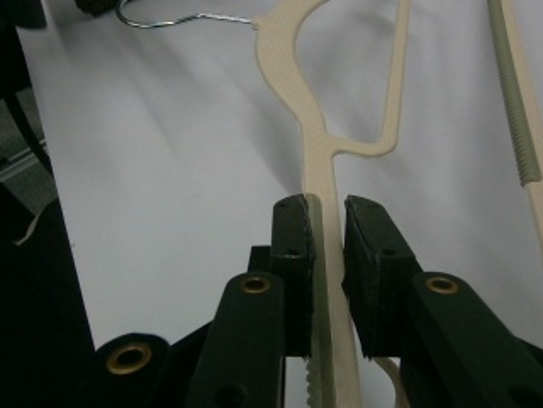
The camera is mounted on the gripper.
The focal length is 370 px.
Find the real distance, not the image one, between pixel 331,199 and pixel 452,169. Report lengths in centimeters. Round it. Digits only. 10
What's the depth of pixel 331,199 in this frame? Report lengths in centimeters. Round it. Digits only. 11
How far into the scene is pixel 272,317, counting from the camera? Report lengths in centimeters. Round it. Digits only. 6
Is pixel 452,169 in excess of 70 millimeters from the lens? yes
